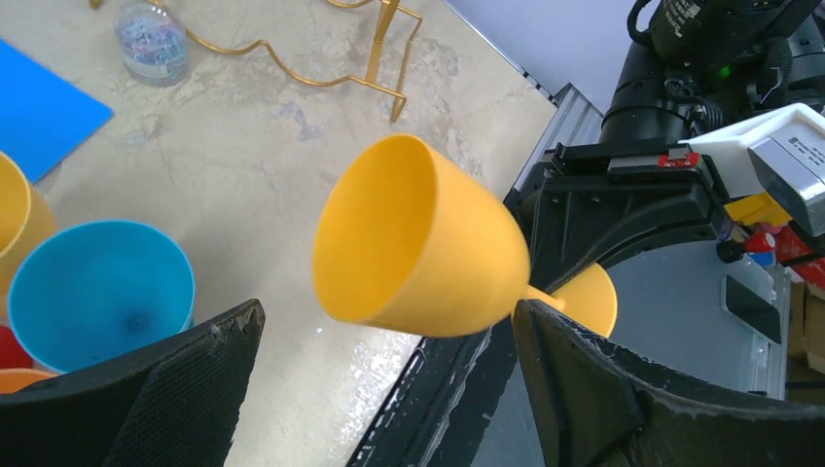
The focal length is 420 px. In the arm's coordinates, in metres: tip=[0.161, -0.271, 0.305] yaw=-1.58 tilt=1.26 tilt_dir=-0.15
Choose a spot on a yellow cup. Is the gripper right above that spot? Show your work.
Yellow cup: at (26, 218)
Spot straight below the gripper: (395, 309)
Error right in the image: about -0.161 m
Error up in the image: about 0.058 m
Image right, in the arm's axes = (cos(yaw), sin(yaw)) = (cos(-1.58), sin(-1.58)) = (-0.009, -1.000)
Image up, in the arm's axes = (-sin(yaw), cos(yaw)) = (1.000, -0.009)
Move = error right * image right + error up * image up = -0.161 * (-0.009, -1.000) + 0.058 * (1.000, -0.009) = (0.059, 0.160) m
New position = tip + move = (0.161, -0.271) + (0.059, 0.160) = (0.220, -0.111) m
Distance to move = sqrt(0.059^2 + 0.160^2) = 0.171 m
Lined up (within 0.02 m)? 0.171 >= 0.02, so no
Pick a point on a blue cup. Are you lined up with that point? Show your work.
Blue cup: at (101, 291)
Spot straight below the gripper: (395, 309)
Error right in the image: about -0.135 m
Error up in the image: about 0.038 m
Image right, in the arm's axes = (cos(yaw), sin(yaw)) = (cos(-1.58), sin(-1.58)) = (-0.009, -1.000)
Image up, in the arm's axes = (-sin(yaw), cos(yaw)) = (1.000, -0.009)
Move = error right * image right + error up * image up = -0.135 * (-0.009, -1.000) + 0.038 * (1.000, -0.009) = (0.039, 0.135) m
New position = tip + move = (0.161, -0.271) + (0.039, 0.135) = (0.200, -0.136) m
Distance to move = sqrt(0.039^2 + 0.135^2) = 0.141 m
Lined up (within 0.02 m)? 0.141 >= 0.02, so no
